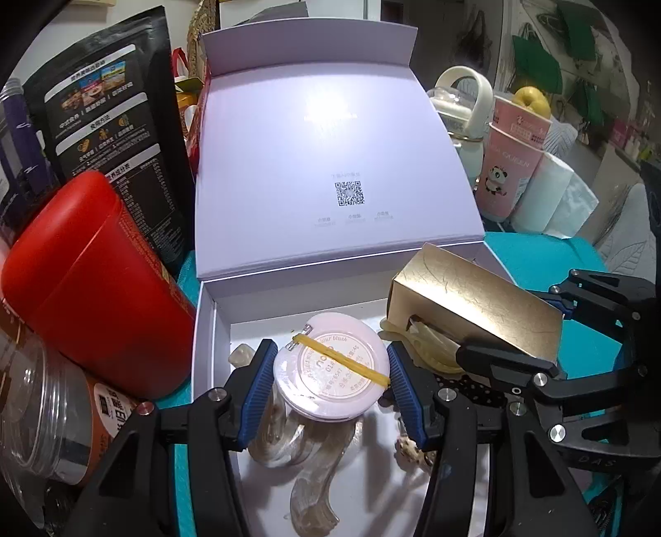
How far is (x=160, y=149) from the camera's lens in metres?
0.154

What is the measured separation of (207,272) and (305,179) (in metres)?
0.093

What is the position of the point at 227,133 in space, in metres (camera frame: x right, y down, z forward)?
(-0.082, -0.119, 0.169)

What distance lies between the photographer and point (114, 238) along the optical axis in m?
0.095

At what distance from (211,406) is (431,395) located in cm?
7.4

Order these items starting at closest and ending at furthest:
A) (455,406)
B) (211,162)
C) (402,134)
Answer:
(455,406), (211,162), (402,134)

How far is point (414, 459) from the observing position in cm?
11.7

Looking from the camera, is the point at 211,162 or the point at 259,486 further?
the point at 211,162

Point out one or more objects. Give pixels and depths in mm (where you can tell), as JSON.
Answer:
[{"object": "round pink compact", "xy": [333, 371], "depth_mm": 106}, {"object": "cream clip", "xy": [421, 347], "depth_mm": 151}, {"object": "paper roll", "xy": [554, 198]}, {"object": "red canister", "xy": [95, 289]}, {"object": "black food pouch", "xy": [108, 119]}, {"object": "long gold carton", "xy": [475, 305], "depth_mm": 115}]

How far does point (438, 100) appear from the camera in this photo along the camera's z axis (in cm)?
19.9

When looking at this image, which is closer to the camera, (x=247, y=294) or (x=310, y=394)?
(x=310, y=394)

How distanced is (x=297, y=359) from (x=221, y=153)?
0.529 feet

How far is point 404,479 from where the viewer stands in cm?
12.1

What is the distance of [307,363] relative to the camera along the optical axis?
10.7 cm

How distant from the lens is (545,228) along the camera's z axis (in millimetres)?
279

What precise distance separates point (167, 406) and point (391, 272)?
0.203 m

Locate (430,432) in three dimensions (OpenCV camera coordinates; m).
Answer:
(0.031, 0.047, 0.063)

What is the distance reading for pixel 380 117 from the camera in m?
0.185
